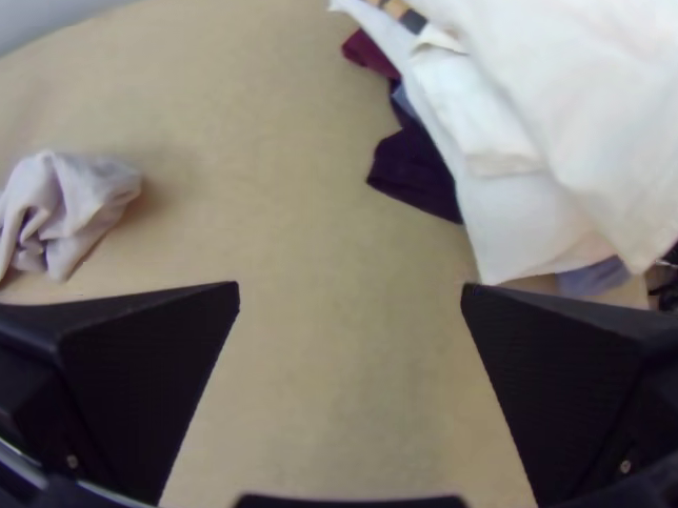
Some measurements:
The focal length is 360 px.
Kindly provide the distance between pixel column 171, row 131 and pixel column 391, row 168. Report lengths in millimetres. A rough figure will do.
207 millimetres.

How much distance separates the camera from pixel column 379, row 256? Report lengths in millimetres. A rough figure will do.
265 millimetres.

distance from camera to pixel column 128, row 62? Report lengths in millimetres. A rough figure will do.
330 millimetres.

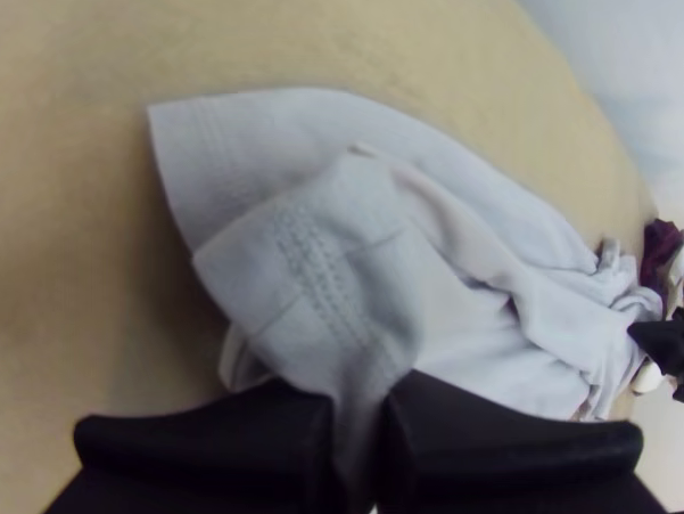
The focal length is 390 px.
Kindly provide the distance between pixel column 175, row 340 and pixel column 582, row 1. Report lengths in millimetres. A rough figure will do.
415 millimetres.

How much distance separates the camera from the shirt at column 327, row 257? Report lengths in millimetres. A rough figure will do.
90 millimetres.

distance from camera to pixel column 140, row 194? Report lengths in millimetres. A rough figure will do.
112 millimetres.

